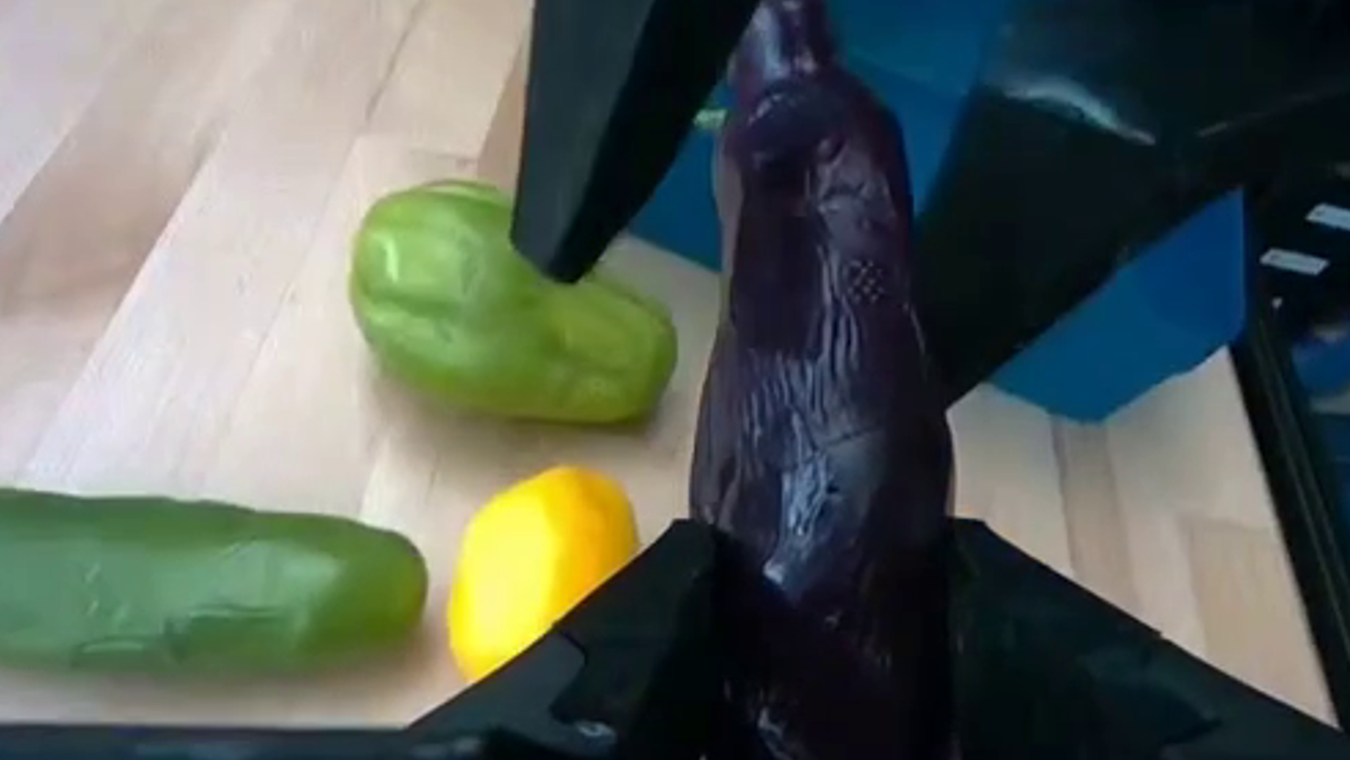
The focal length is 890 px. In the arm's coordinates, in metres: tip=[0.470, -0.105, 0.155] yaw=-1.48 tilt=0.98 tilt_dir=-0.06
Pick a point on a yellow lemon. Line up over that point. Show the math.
Yellow lemon: at (536, 555)
Where the gripper would land: (806, 568)
Offset right in the picture ≈ -0.033 m
Offset up in the picture ≈ 0.052 m
Picture right, in the arm's axes = (cos(yaw), sin(yaw)) = (cos(-1.48), sin(-1.48)) = (0.091, -0.996)
Picture up, in the arm's axes = (-sin(yaw), cos(yaw)) = (0.996, 0.091)
Move = offset right * picture right + offset up * picture up = -0.033 * (0.091, -0.996) + 0.052 * (0.996, 0.091) = (0.049, 0.038) m
Target = tip + move = (0.470, -0.105) + (0.049, 0.038) = (0.519, -0.067) m
Distance to move = sqrt(0.049^2 + 0.038^2) = 0.062 m
Lined up before the move (within 0.02 m)? 0.062 >= 0.02, so no
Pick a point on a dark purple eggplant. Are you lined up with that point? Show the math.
Dark purple eggplant: at (816, 380)
Where the gripper would land: (806, 568)
Offset right in the picture ≈ -0.005 m
Offset up in the picture ≈ 0.012 m
Picture right, in the arm's axes = (cos(yaw), sin(yaw)) = (cos(-1.48), sin(-1.48)) = (0.091, -0.996)
Picture up, in the arm's axes = (-sin(yaw), cos(yaw)) = (0.996, 0.091)
Move = offset right * picture right + offset up * picture up = -0.005 * (0.091, -0.996) + 0.012 * (0.996, 0.091) = (0.011, 0.006) m
Target = tip + move = (0.470, -0.105) + (0.011, 0.006) = (0.481, -0.099) m
Distance to move = sqrt(0.011^2 + 0.006^2) = 0.013 m
Lined up (within 0.02 m)? 0.013 < 0.02, so yes
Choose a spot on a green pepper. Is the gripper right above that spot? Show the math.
Green pepper: at (498, 308)
Where the gripper would land: (806, 568)
Offset right in the picture ≈ -0.054 m
Offset up in the picture ≈ 0.125 m
Picture right, in the arm's axes = (cos(yaw), sin(yaw)) = (cos(-1.48), sin(-1.48)) = (0.091, -0.996)
Picture up, in the arm's axes = (-sin(yaw), cos(yaw)) = (0.996, 0.091)
Move = offset right * picture right + offset up * picture up = -0.054 * (0.091, -0.996) + 0.125 * (0.996, 0.091) = (0.120, 0.065) m
Target = tip + move = (0.470, -0.105) + (0.120, 0.065) = (0.590, -0.040) m
Distance to move = sqrt(0.120^2 + 0.065^2) = 0.136 m
Lined up (within 0.02 m)? 0.136 >= 0.02, so no
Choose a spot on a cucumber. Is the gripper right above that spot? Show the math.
Cucumber: at (113, 569)
Where the gripper would land: (806, 568)
Offset right in the picture ≈ -0.131 m
Offset up in the picture ≈ 0.043 m
Picture right, in the arm's axes = (cos(yaw), sin(yaw)) = (cos(-1.48), sin(-1.48)) = (0.091, -0.996)
Picture up, in the arm's axes = (-sin(yaw), cos(yaw)) = (0.996, 0.091)
Move = offset right * picture right + offset up * picture up = -0.131 * (0.091, -0.996) + 0.043 * (0.996, 0.091) = (0.031, 0.134) m
Target = tip + move = (0.470, -0.105) + (0.031, 0.134) = (0.501, 0.029) m
Distance to move = sqrt(0.031^2 + 0.134^2) = 0.138 m
Lined up (within 0.02 m)? 0.138 >= 0.02, so no
